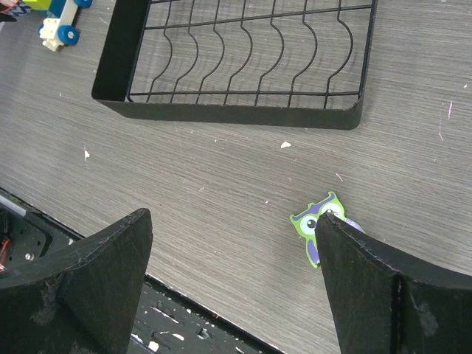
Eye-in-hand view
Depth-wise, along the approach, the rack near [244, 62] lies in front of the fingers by 0.253 meters.
